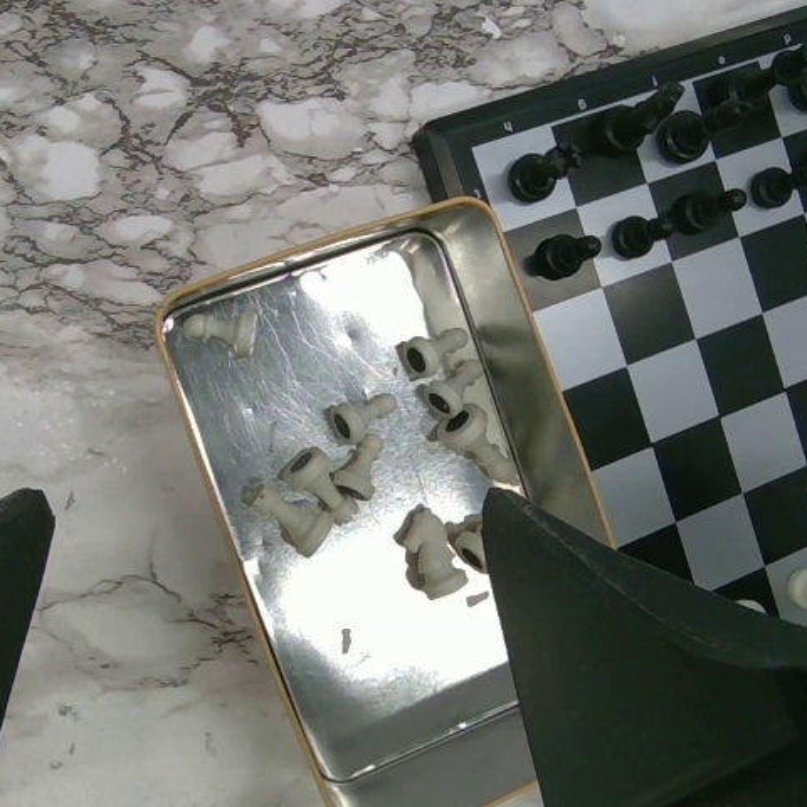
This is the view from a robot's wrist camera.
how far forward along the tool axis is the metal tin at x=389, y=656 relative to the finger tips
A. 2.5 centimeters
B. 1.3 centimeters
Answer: A.
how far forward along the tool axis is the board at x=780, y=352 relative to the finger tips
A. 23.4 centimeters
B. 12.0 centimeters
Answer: B.
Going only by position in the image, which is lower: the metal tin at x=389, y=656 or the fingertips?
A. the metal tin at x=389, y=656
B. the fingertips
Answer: A.
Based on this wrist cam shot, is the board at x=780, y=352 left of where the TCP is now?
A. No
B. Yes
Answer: A.
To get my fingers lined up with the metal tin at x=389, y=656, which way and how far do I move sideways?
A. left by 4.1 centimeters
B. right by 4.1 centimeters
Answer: B.
